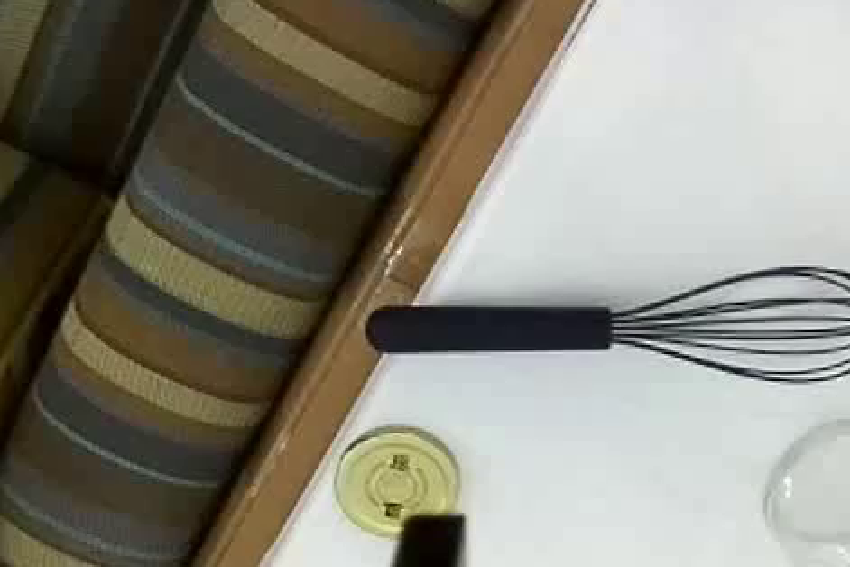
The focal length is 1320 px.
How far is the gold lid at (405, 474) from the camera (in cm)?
74.3
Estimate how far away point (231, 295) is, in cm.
71.8
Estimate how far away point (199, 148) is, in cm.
68.5
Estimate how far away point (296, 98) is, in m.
0.663
